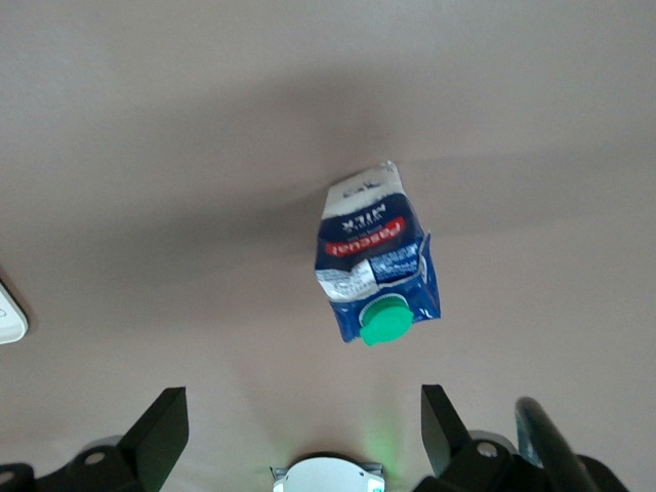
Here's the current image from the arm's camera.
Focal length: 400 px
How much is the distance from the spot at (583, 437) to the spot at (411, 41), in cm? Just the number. 60.6
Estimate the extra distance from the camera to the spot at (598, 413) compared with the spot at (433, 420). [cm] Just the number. 43.0
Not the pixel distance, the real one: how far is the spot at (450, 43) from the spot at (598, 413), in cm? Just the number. 54.5
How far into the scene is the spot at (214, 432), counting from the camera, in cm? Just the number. 63.3
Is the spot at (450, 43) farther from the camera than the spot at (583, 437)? No.
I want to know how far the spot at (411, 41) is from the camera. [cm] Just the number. 35.7
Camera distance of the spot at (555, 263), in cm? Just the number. 45.4
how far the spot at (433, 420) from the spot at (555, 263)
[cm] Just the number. 39.4
